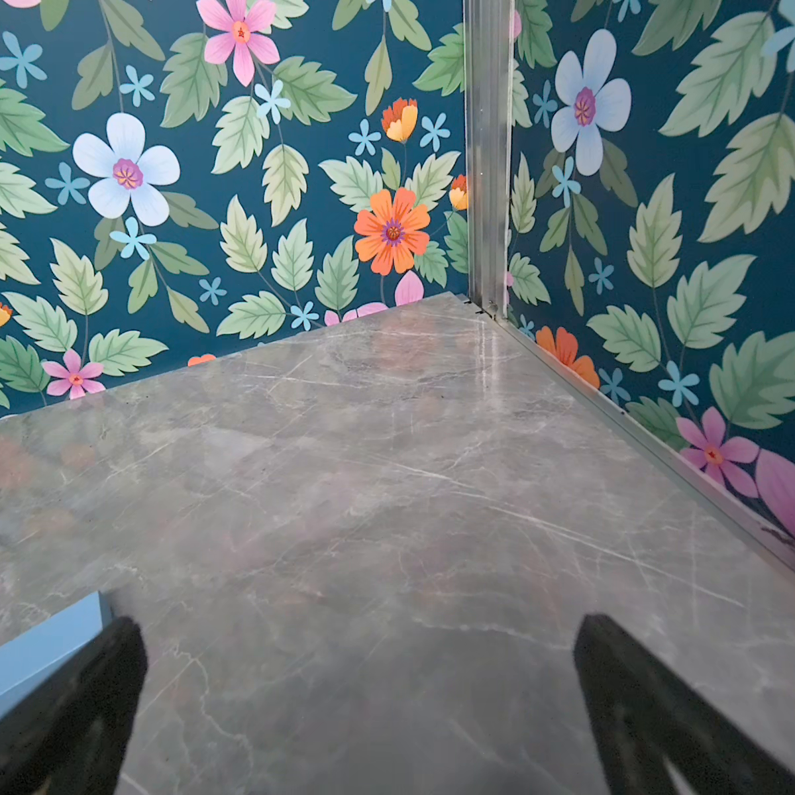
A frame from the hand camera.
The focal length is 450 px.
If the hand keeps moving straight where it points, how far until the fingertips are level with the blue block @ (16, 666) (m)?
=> Something like 0.079 metres.
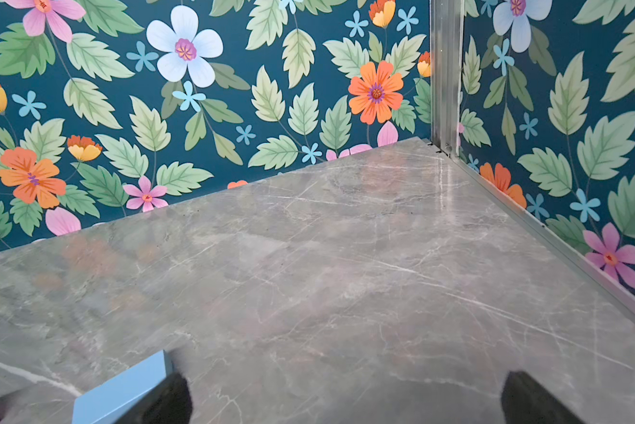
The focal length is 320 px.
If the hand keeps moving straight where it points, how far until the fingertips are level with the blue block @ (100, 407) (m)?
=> Something like 0.079 metres.
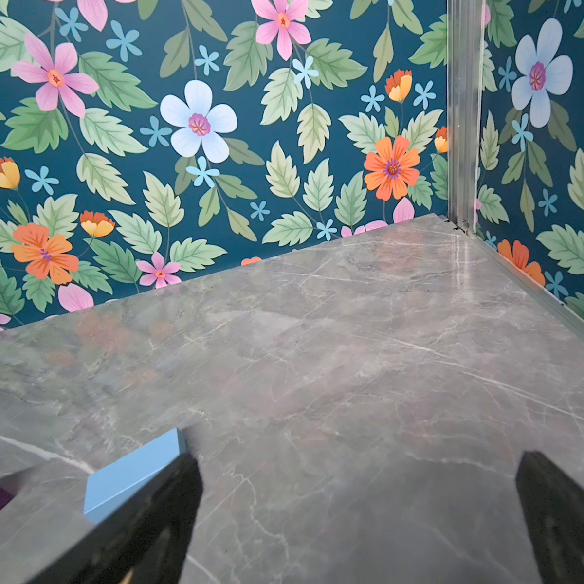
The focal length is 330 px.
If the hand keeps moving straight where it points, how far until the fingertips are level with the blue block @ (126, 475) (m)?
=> Something like 0.086 metres.
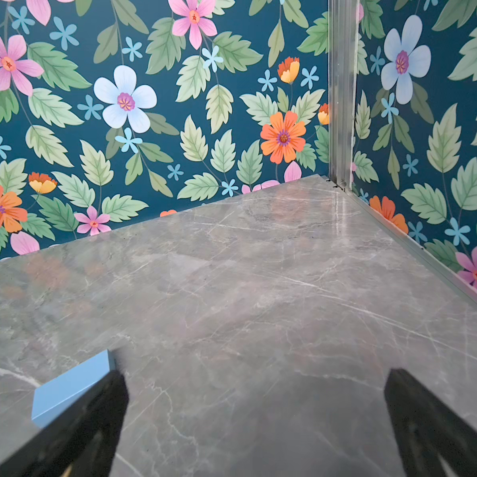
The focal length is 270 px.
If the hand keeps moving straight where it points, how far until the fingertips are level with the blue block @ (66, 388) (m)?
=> Something like 0.086 metres.
